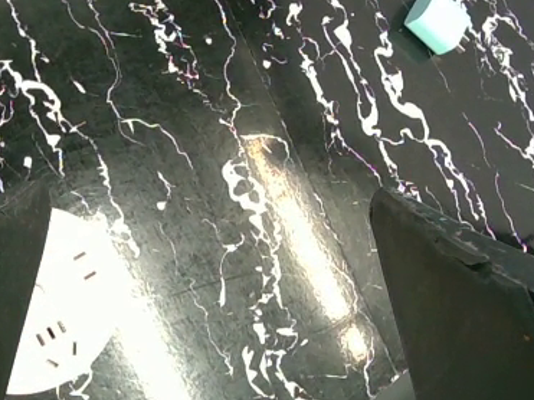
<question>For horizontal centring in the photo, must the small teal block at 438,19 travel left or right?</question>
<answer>left</answer>
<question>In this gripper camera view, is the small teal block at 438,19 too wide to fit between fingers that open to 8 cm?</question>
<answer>No</answer>
